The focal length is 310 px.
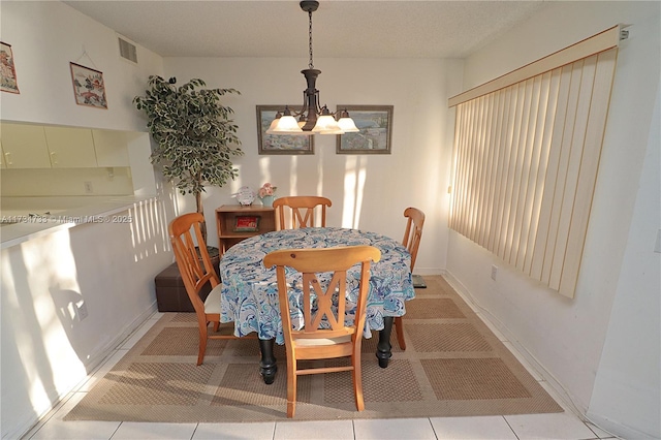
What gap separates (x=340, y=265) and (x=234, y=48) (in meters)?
2.43

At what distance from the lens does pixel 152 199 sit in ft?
9.44

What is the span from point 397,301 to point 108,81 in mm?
2617

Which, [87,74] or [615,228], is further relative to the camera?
[87,74]

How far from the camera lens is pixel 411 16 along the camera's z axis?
6.89ft

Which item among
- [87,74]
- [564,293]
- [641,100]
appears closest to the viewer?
[641,100]

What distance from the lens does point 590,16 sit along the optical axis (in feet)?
5.43

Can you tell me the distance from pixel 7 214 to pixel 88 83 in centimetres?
167

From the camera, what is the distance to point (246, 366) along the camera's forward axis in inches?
82.4

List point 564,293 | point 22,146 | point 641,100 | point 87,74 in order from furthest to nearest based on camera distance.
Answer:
point 22,146 > point 87,74 > point 564,293 > point 641,100

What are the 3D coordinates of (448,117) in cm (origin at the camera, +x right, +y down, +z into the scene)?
(127, -110, 329)

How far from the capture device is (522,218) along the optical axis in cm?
215

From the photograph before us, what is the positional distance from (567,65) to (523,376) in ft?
6.22

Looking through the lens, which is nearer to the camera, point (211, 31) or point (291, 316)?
point (291, 316)

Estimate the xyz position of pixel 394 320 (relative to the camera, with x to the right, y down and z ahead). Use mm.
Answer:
(450, 714, 2176)

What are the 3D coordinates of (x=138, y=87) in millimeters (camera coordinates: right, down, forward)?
(-1691, -1172, 2709)

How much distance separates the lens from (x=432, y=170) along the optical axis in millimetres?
3424

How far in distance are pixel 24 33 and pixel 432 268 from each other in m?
3.84

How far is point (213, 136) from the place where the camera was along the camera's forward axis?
2.86 metres

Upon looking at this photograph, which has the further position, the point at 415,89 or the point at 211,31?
the point at 415,89

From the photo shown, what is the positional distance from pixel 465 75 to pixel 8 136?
4223 millimetres

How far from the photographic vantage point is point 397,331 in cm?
227

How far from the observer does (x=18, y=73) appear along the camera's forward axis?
1.62 m
